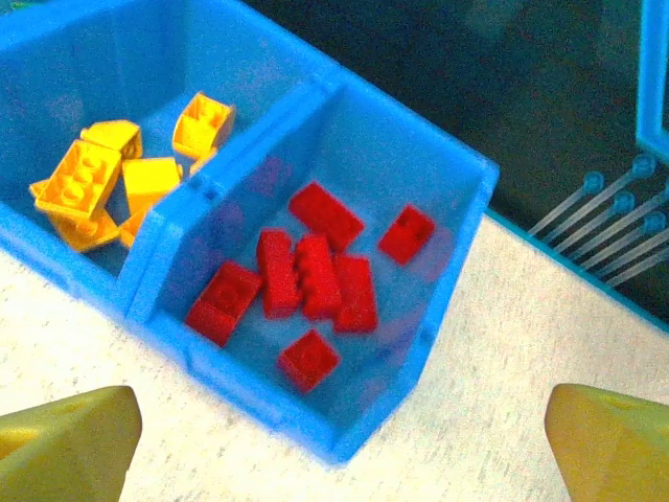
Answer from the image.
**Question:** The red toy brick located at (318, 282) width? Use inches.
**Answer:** 1.1 inches.

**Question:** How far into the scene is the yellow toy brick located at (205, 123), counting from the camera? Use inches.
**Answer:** 13.4 inches.

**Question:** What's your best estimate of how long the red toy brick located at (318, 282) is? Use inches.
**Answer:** 2.6 inches.

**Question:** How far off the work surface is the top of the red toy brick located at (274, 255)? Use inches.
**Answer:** 1.3 inches.

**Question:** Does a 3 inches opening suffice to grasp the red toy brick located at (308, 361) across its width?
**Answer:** Yes.

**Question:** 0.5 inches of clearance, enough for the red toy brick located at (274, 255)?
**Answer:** No.

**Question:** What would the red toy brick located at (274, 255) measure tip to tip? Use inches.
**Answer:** 2.7 inches.

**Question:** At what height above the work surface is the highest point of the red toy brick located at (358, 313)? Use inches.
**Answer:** 1.0 inches.

